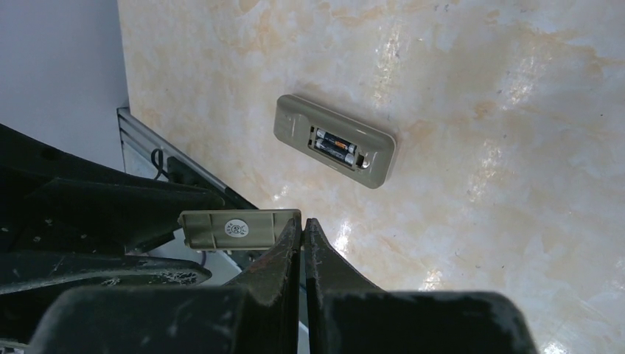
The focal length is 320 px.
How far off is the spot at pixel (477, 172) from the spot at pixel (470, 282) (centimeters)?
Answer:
9 centimeters
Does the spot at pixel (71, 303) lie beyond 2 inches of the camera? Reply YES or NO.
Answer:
NO
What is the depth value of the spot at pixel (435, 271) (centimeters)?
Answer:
28 centimeters
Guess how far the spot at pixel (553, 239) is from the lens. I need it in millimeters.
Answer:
214 millimeters
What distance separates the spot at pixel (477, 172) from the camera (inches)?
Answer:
9 inches
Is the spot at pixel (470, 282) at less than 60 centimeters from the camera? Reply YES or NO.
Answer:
YES
